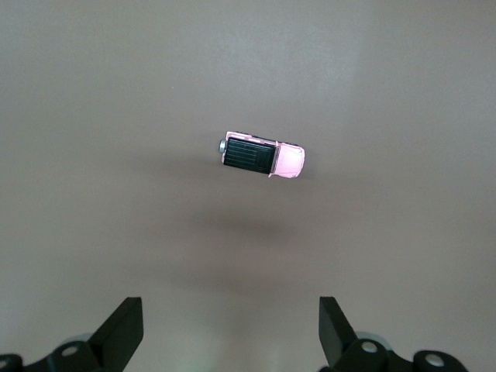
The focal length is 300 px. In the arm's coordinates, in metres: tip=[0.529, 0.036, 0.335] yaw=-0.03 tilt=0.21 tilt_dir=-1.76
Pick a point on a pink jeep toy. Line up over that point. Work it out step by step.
Pink jeep toy: at (246, 151)
Spot straight below the gripper: (249, 172)
Offset right in the image ≈ -0.003 m
Offset up in the image ≈ 0.032 m
Image right, in the arm's axes = (cos(yaw), sin(yaw)) = (cos(-0.03), sin(-0.03)) = (1.000, -0.030)
Image up, in the arm's axes = (-sin(yaw), cos(yaw)) = (0.030, 1.000)
Move = offset right × image right + offset up × image up = -0.003 × (1.000, -0.030) + 0.032 × (0.030, 1.000) = (-0.002, 0.032) m
New position = tip + move = (0.529, 0.036) + (-0.002, 0.032) = (0.527, 0.068) m
Length of the move = √((-0.002)² + 0.032²) = 0.032 m
Lined up before the move (within 0.02 m)? 0.032 ≥ 0.02, so no
